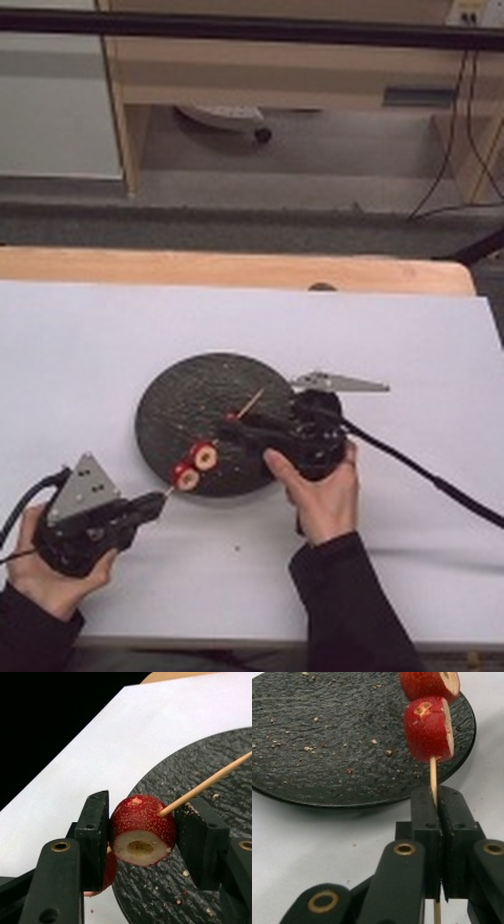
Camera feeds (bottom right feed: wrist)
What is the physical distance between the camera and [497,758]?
216mm

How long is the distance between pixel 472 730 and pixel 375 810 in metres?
0.104

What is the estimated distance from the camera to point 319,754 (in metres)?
0.204

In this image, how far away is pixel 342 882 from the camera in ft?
0.506

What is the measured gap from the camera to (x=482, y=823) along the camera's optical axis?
176mm

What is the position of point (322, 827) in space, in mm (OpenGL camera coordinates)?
(-36, -19, -176)

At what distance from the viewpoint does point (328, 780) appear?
0.599 ft

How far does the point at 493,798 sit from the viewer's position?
0.189m

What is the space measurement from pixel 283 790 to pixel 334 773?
0.122 feet

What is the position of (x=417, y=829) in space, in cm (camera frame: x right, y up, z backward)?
(1.2, -1.0, -7.7)

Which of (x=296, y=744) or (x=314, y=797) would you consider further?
(x=296, y=744)

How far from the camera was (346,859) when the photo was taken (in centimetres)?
16.3

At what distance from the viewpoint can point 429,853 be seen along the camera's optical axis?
7.8 centimetres

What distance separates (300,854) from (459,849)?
4.59 inches

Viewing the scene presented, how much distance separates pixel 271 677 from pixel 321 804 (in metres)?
0.165

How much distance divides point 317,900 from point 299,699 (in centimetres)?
22.5

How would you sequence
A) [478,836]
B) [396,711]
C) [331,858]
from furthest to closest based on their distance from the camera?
[396,711]
[331,858]
[478,836]

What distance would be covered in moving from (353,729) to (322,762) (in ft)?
0.153

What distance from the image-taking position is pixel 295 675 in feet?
0.863

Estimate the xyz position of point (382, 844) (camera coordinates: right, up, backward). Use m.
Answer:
(0.003, -0.030, -0.168)

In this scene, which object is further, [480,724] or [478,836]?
[480,724]

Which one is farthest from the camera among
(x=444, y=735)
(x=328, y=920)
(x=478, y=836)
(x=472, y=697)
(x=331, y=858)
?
(x=472, y=697)

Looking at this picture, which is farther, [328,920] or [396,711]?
[396,711]
